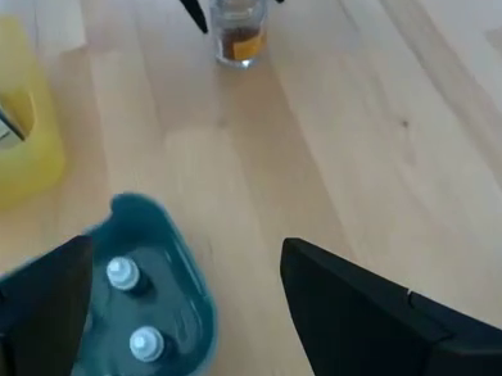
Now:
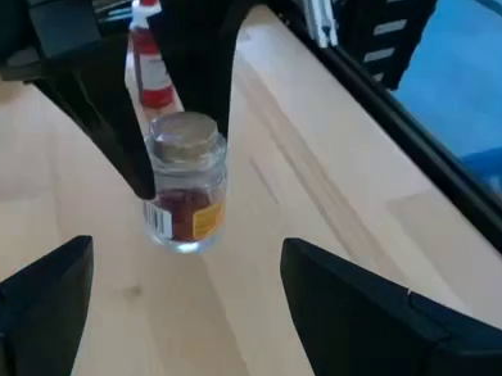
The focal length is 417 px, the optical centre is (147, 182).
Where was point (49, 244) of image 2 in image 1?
[140, 87]
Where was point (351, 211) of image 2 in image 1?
[441, 42]
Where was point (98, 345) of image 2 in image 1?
[189, 167]
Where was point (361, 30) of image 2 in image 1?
out of view
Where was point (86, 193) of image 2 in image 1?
[171, 40]
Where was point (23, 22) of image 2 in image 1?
moved
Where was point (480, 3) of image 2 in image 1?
out of view
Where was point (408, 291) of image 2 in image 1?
on the gripper
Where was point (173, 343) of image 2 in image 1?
[256, 163]
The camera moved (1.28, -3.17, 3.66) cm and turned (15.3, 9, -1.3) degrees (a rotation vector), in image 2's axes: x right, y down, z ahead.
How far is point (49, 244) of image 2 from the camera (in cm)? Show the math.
Match in image 1: (140, 87)
Lens distortion: small
Corrected for the turn = (140, 87) rotated by (-15.3, -9, 1.3) degrees = (75, 199)
Disparity in y = 199 - 244 = -45 px
Pixels from centre = 199 - 182 = 17 px
Depth = (focal length * move down - pixels from centre * move ahead) / disparity = (417 * (-3.17) - 17 * 3.66) / (-45) = (-1321.89 - 62.22) / (-45) = -1384.11 / (-45) = 30.8 cm
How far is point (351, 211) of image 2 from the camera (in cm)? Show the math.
Match in image 1: (441, 42)
Lens distortion: small
Corrected for the turn = (441, 42) rotated by (-15.3, -9, 1.3) degrees = (343, 170)
Disparity in y = 170 - 211 = -41 px
Pixels from centre = 170 - 182 = -12 px
Depth = (focal length * move down - pixels from centre * move ahead) / disparity = (417 * (-3.17) - (-12) * 3.66) / (-41) = (-1321.89 - (-43.92)) / (-41) = -1277.97 / (-41) = 31.2 cm
